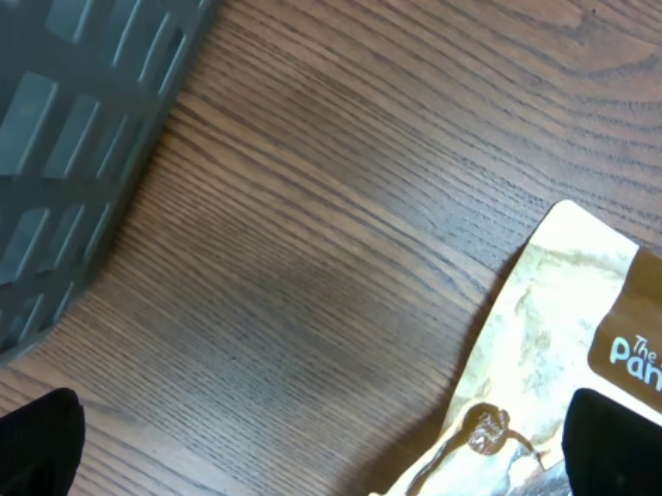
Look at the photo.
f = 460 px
For the fingertips to be even with the packet, the arm must advance 9.6 centimeters.
Relative to the end effector, the packet falls on the right.
